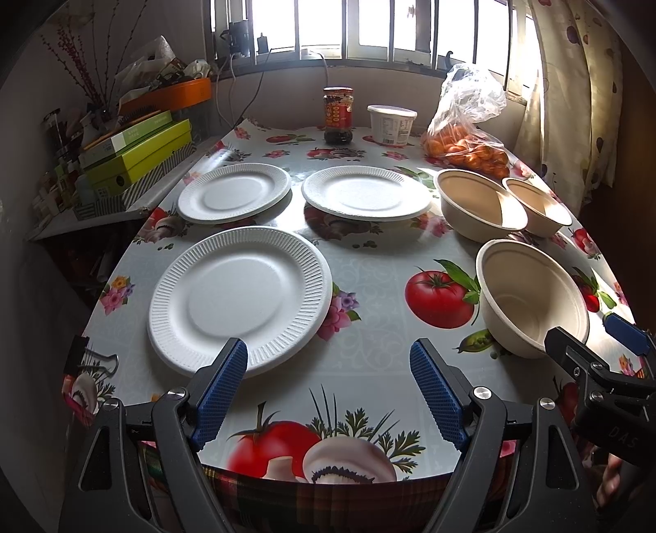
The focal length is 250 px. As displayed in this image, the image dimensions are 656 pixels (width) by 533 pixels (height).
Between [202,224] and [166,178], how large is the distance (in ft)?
0.955

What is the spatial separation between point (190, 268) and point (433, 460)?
0.274 meters

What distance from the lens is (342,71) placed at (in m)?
0.568

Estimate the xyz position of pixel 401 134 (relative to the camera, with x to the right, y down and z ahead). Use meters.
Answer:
(0.173, -0.325, 0.498)

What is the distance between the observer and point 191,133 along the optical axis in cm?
58.6

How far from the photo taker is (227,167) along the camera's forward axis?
391 millimetres

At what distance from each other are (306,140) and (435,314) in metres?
0.527

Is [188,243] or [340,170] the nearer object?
[188,243]

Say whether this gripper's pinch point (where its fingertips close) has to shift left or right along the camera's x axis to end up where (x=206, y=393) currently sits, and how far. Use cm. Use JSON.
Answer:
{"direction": "left", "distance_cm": 4.0}

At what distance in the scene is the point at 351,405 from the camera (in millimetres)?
151

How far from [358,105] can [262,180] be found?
19.59 inches

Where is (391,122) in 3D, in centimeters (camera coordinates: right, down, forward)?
(14.6, -34.0, 47.6)

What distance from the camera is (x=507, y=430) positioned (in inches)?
2.12

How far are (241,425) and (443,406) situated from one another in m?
0.131

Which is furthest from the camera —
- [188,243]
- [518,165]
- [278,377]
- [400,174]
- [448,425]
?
[518,165]

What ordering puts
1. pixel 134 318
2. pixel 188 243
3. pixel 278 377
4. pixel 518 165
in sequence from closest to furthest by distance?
pixel 278 377, pixel 134 318, pixel 188 243, pixel 518 165

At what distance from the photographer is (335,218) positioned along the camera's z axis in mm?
300

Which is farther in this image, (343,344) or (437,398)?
(343,344)

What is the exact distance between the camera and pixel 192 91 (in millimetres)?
482

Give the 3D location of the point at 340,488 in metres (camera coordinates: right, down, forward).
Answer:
(0.008, 0.128, 0.110)

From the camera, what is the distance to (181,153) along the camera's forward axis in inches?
20.51

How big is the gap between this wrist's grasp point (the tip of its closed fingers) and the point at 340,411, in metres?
0.059

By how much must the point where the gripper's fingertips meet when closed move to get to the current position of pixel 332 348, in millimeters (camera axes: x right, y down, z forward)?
(5, 20, 52)

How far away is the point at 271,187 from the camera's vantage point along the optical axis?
1.158ft

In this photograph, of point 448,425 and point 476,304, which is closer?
point 448,425

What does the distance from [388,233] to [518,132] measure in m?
0.826

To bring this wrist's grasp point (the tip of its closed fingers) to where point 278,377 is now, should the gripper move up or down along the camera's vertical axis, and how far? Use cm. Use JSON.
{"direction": "down", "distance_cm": 3.8}
